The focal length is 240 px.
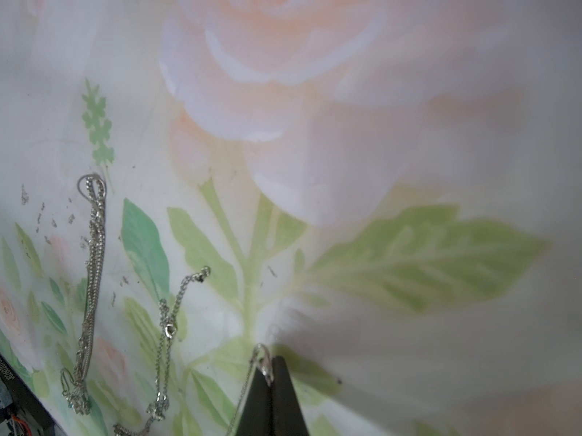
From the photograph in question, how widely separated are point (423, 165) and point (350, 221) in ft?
0.079

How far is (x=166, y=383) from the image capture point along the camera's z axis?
138mm

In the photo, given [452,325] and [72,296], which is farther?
[72,296]

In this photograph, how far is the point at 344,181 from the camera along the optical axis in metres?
0.077

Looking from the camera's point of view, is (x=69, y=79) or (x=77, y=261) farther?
(x=77, y=261)

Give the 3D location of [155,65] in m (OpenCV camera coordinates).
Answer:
(-0.054, -0.057, 0.095)

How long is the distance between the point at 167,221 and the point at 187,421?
11.6 cm

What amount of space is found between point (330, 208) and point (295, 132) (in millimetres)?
25

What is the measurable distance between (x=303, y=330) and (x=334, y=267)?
28 millimetres

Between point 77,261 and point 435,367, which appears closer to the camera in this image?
point 435,367

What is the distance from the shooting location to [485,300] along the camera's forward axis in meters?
0.070

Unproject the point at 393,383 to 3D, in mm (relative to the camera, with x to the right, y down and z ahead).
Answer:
(34, 52, 84)

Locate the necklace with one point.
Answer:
(264, 359)

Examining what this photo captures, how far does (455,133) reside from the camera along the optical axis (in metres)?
0.065

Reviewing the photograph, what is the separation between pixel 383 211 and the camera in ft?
0.245

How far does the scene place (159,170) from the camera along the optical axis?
0.105 meters

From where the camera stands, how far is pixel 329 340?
0.090 metres

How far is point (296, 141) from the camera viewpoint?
8.0 centimetres
